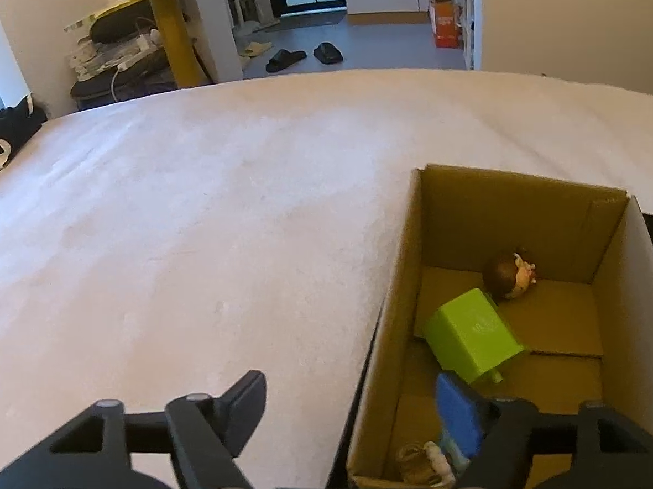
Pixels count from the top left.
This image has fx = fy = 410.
The camera is separated from the box at [441, 8] by 166.3 cm.
From the image, the width of the green block at [466, 335] is estimated at 4.4 cm.
From the viewpoint of this photo, the green block at [466, 335] is 21.9 cm away.
The direct distance between the green block at [466, 335] and the box at [441, 8] works out to 202.9 cm.
